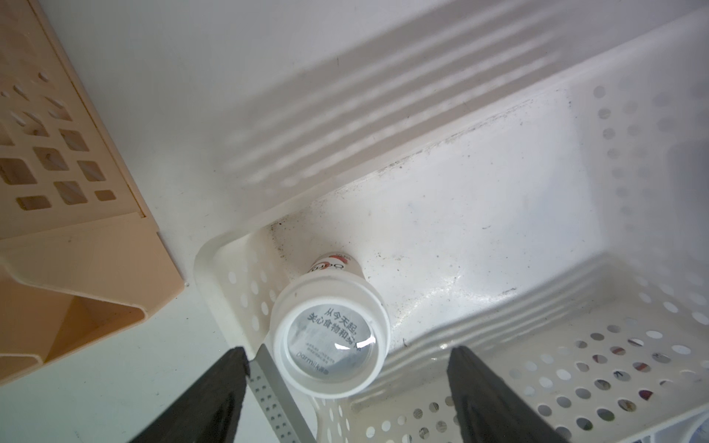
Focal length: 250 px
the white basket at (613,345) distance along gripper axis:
7 cm
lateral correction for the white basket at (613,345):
right
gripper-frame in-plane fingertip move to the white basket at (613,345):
right 21 cm, down 8 cm
